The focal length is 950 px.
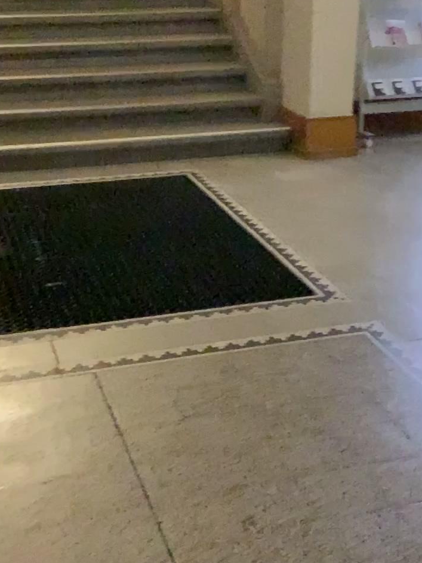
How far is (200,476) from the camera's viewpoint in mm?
2595

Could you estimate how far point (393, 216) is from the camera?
15.7ft

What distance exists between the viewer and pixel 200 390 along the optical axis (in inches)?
120

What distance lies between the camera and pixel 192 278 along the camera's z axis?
398 cm

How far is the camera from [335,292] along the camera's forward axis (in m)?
3.83

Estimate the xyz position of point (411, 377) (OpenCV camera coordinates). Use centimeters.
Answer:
(66, 32, 313)

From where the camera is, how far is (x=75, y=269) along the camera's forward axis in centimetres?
407

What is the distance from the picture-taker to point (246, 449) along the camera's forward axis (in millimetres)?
2721

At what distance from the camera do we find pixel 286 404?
9.74 feet

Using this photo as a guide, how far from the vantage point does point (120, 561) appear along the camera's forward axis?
227 centimetres
